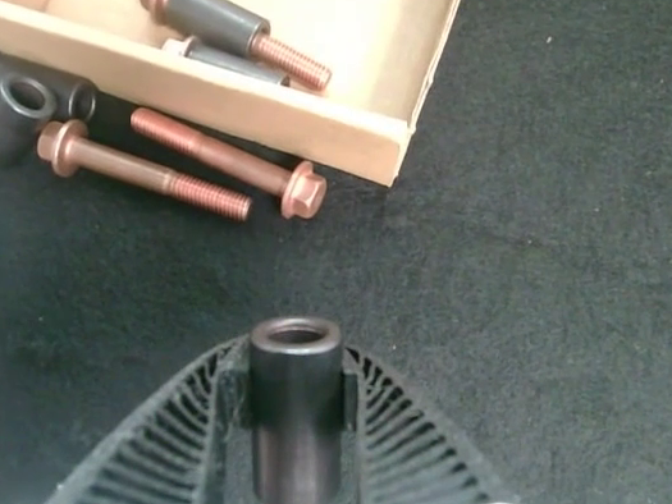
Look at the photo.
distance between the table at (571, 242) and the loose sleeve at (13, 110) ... 19.2 cm
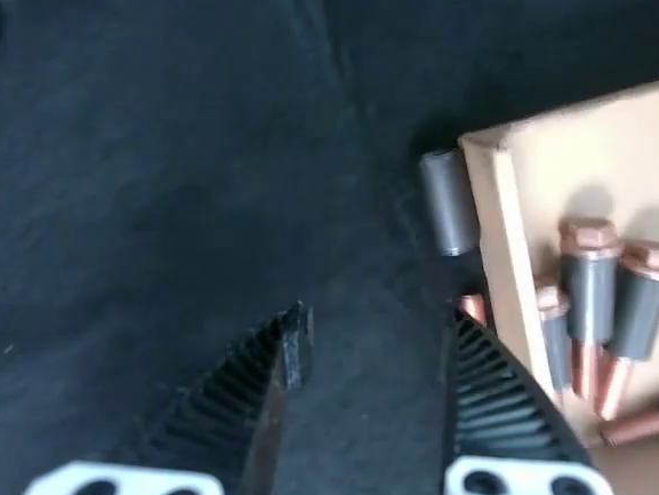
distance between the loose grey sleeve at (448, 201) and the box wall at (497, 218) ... 2.1 cm
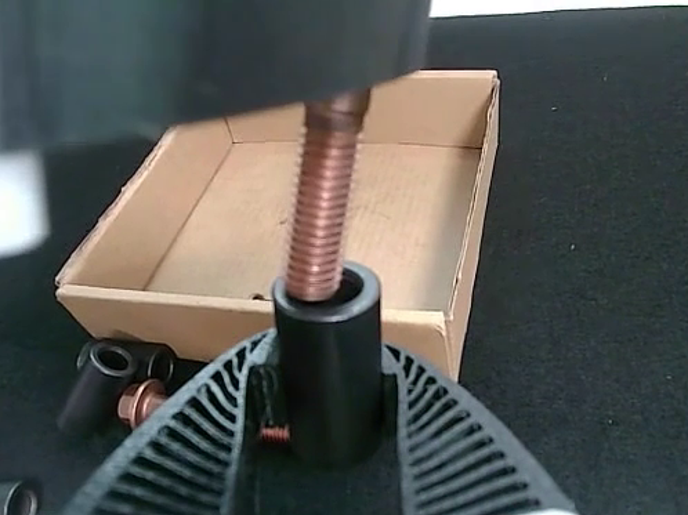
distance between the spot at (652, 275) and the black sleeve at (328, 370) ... 18.3 cm
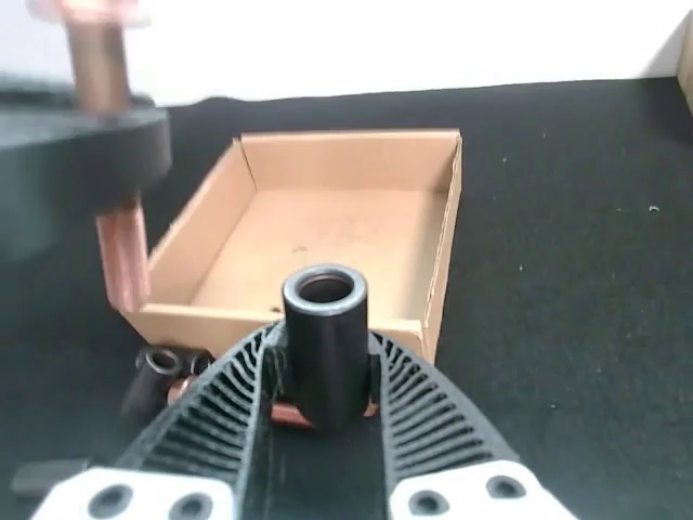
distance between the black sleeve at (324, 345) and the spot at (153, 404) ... 16.4 cm
